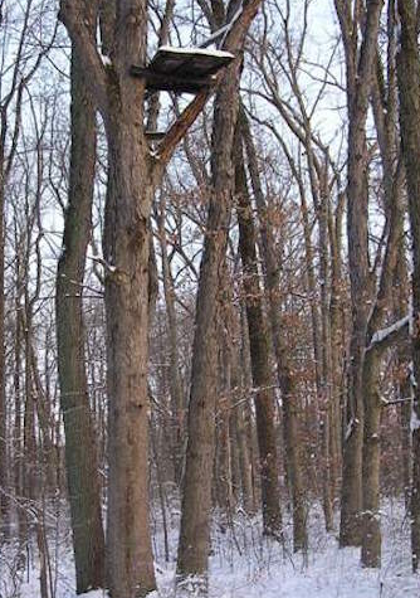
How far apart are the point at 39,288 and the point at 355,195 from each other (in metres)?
12.0

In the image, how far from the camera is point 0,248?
15.8 metres

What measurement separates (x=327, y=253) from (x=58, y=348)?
988 centimetres

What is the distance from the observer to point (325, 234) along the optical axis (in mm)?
19108

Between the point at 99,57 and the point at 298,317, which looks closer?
the point at 99,57

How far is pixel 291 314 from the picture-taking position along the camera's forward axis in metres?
13.6

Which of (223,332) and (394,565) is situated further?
(223,332)

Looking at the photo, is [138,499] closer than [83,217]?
Yes

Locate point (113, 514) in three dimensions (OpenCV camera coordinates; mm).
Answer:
(-880, 1970, 7086)

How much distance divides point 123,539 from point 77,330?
244cm

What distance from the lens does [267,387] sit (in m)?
11.0

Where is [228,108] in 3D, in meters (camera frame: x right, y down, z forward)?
(0.20, -2.12, 8.89)

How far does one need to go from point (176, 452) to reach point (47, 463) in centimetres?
1063

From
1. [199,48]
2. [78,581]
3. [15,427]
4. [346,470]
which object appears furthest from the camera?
[15,427]

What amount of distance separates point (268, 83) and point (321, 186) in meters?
2.79

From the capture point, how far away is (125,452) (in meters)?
7.06

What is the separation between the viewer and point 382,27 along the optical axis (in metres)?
10.8

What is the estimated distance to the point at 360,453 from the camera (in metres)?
10.3

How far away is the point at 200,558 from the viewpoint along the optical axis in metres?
7.95

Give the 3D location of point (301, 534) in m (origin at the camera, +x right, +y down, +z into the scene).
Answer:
(1.26, 3.25, 10.78)

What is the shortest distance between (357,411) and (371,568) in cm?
209

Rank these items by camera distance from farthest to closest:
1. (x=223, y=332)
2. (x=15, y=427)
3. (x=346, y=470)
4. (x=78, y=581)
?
1. (x=15, y=427)
2. (x=223, y=332)
3. (x=346, y=470)
4. (x=78, y=581)

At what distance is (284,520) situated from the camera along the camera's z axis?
1540cm
